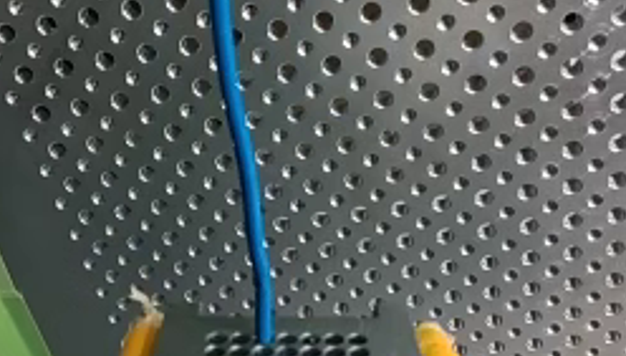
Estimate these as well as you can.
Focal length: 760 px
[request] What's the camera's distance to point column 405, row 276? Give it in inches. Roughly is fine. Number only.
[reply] 15
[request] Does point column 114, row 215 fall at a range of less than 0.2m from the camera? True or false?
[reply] False
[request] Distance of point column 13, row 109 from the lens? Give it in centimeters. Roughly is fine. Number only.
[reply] 35
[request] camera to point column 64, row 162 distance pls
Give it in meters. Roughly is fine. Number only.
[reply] 0.36
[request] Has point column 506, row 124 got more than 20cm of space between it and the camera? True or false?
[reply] True
